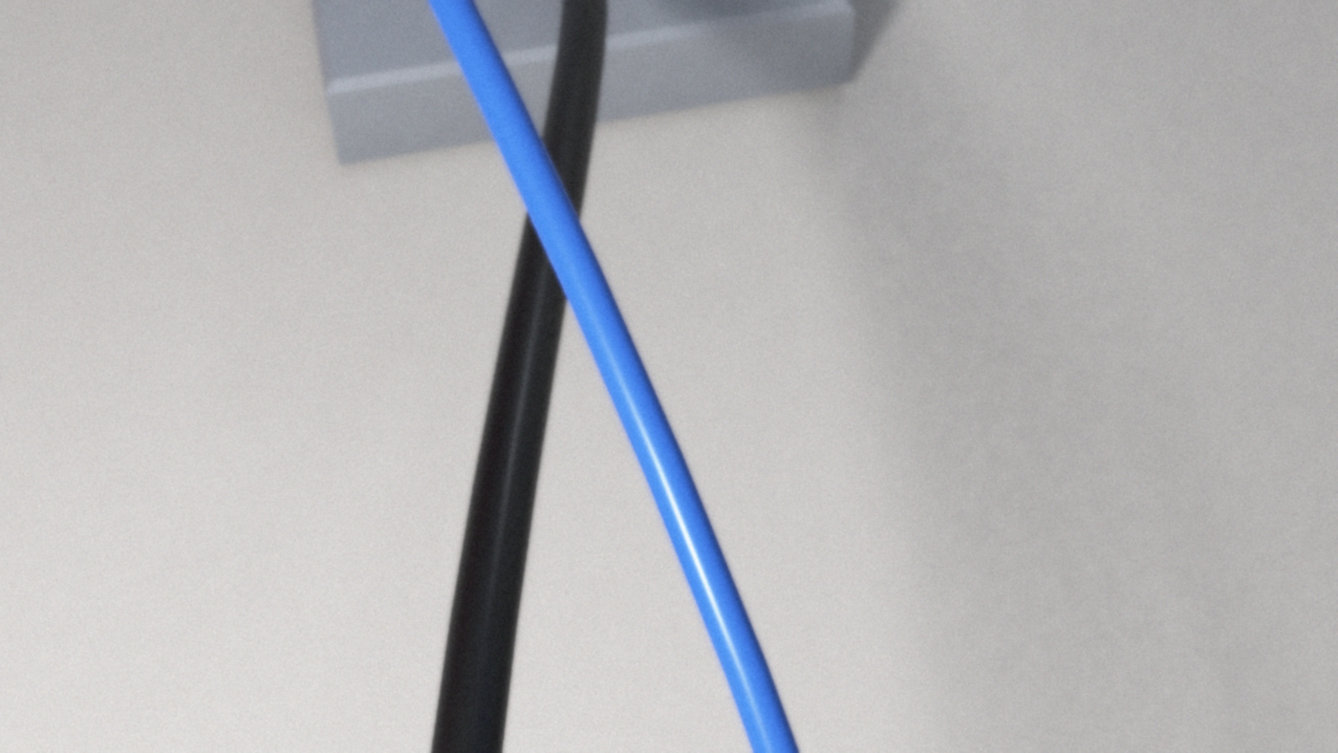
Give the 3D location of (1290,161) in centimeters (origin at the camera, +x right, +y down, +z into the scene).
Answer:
(13.7, -4.7, 58.9)

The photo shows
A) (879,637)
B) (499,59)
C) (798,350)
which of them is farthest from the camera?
(798,350)

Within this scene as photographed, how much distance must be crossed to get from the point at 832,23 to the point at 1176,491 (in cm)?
12.6

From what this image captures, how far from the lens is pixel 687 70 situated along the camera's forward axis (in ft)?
1.914

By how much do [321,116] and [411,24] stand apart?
38 mm

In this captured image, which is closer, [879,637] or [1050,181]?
[879,637]

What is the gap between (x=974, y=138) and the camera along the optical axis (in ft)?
1.946

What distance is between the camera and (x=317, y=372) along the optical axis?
1.851 feet

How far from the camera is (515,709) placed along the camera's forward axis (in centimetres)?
52.4

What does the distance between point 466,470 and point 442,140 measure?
8.1 cm

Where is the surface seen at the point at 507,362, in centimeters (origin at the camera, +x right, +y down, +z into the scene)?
(-2.3, -0.2, 37.3)

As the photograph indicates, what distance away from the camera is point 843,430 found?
0.555 m

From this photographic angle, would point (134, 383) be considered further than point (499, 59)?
Yes

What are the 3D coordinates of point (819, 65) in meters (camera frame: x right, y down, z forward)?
(0.033, -0.069, 0.591)

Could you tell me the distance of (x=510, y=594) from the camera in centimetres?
33.6

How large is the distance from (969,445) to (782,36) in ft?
0.327

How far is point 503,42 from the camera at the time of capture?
1.874ft

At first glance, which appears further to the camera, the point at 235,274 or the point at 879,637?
the point at 235,274

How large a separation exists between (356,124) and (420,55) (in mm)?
22

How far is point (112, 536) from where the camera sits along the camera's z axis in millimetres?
545

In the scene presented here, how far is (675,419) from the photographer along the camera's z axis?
0.557 m

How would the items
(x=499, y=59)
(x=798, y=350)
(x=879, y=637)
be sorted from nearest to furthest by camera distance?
1. (x=499, y=59)
2. (x=879, y=637)
3. (x=798, y=350)

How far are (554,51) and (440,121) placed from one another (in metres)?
0.031
